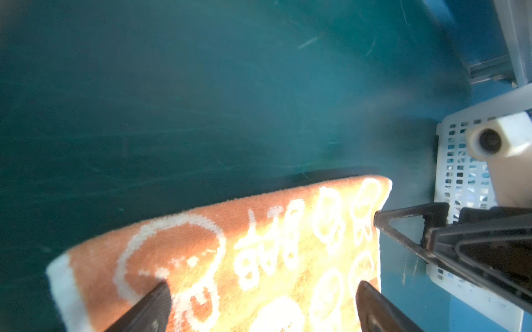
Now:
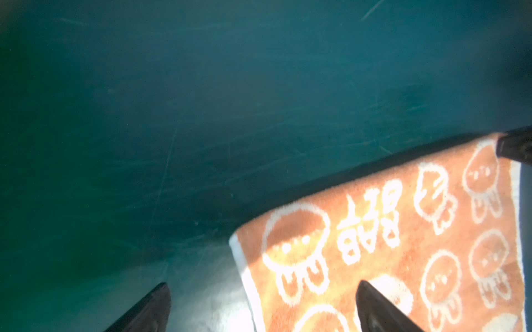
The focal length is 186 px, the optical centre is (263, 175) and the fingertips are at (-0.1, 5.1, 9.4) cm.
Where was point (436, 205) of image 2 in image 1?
[329, 228]
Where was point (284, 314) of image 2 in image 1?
out of view
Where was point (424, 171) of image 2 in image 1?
[324, 195]
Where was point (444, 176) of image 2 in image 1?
[338, 202]
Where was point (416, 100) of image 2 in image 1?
[334, 136]
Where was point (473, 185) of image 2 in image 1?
[356, 213]
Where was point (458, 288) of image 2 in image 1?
[340, 304]
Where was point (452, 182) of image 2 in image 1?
[343, 208]
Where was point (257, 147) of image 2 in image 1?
[167, 148]
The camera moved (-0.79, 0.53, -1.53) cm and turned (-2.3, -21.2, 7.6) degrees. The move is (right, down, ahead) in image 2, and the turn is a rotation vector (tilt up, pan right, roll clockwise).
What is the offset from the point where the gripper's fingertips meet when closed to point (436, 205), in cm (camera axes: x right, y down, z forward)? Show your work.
In image 1: (329, 228)
Lens distortion: small, but non-square pixels can throw off triangulation
Depth: about 14.6 cm
Right of the camera: about 13.6 cm
Down from the camera: about 2.2 cm
From the fingertips = (right, down, depth) - fingertips = (13.6, 2.2, 14.6) - (-0.1, 5.1, 9.4) = (13.7, -2.9, 5.2) cm
Would closing now pinch that exact spot? no
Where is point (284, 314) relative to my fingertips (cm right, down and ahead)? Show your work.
In image 1: out of view, so can't triangulate
Depth: about 12.6 cm
Right of the camera: about 1.4 cm
Down from the camera: about 8.8 cm
From the fingertips = (right, down, depth) - fingertips = (1.4, 8.8, 12.6) - (-0.1, 5.1, 9.4) = (1.5, 3.7, 3.2) cm
Would closing now pinch that exact spot? no
